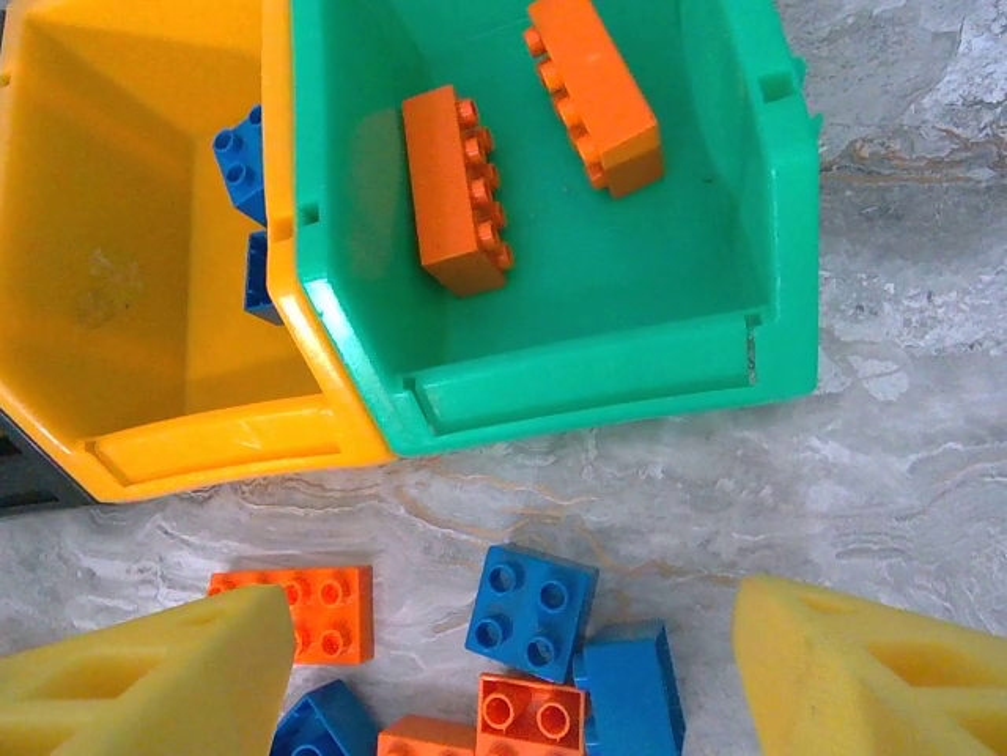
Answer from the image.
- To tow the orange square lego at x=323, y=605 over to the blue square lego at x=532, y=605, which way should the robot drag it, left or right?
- right
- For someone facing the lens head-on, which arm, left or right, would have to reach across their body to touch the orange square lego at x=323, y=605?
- left
